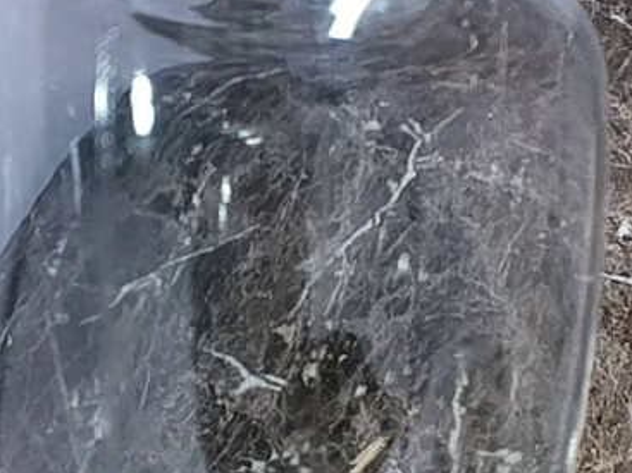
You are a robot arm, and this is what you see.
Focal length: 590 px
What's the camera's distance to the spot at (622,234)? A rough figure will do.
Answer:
14 in
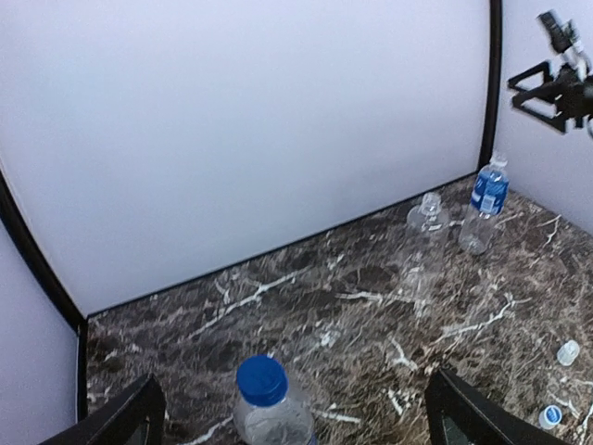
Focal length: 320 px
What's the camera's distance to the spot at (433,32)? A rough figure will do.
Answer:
24 in
